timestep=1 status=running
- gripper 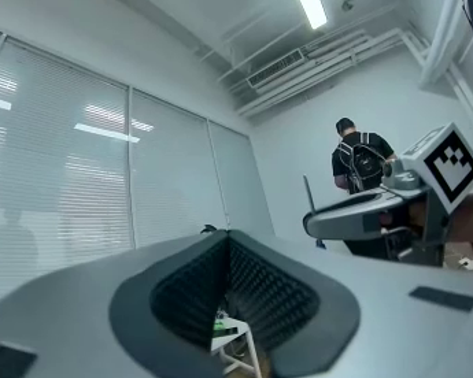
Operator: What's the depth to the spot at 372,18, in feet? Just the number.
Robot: 6.1
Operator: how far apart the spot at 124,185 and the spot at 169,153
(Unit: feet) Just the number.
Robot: 1.8
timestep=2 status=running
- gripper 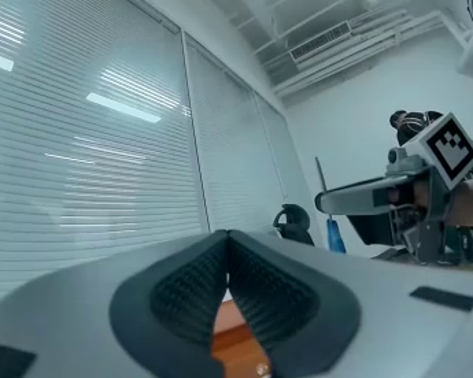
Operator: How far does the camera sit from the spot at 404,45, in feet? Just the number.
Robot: 6.8
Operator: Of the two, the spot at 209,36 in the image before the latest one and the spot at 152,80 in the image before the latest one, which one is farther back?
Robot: spot at 209,36 in the image before the latest one
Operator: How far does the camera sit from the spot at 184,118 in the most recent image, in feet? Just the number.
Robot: 3.2
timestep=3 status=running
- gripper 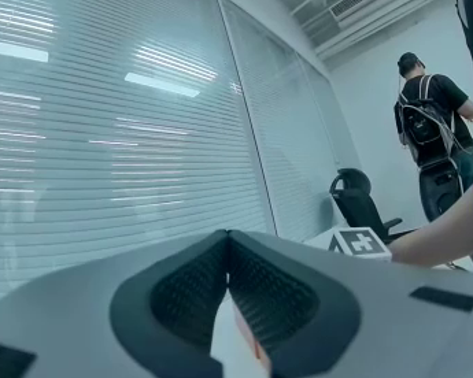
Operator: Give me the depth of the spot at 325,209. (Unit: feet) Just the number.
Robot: 4.3
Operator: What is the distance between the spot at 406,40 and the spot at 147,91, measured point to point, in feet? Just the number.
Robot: 10.3
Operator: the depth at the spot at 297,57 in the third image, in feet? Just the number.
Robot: 5.5
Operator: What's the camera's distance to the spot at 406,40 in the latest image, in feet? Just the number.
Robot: 5.8
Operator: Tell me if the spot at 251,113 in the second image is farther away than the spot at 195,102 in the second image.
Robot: Yes.
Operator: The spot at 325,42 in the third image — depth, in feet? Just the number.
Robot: 7.2
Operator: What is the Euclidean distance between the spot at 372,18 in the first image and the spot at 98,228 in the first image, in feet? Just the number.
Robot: 12.0
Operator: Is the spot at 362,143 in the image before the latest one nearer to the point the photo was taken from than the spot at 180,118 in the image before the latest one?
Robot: No.
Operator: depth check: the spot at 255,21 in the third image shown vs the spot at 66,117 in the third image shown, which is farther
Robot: spot at 255,21 in the third image shown
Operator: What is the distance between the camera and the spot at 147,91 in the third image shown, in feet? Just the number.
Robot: 1.8
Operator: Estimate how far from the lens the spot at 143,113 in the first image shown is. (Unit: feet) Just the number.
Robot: 5.2
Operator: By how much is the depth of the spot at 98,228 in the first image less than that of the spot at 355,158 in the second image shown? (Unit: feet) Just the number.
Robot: 4.3
